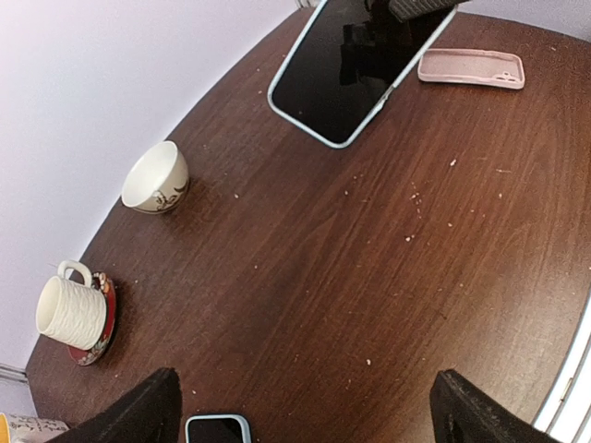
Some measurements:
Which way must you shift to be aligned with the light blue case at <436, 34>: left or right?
Right
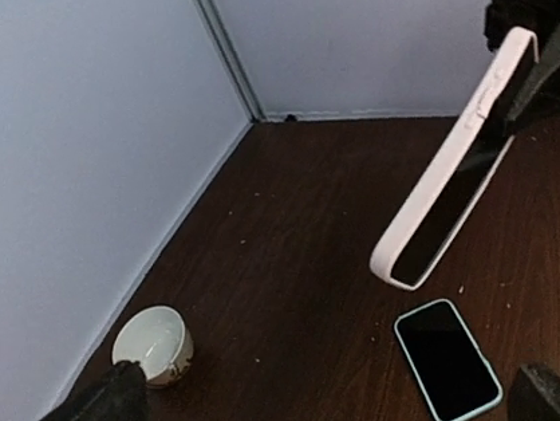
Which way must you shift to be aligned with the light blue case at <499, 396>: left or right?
Right
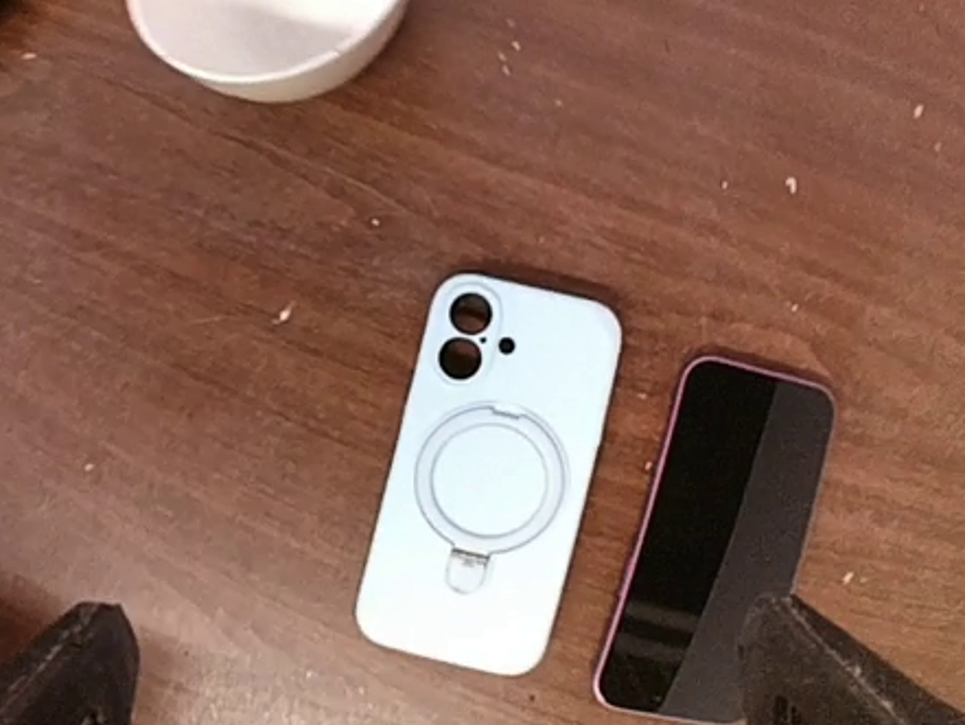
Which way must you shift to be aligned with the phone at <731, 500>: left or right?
Right
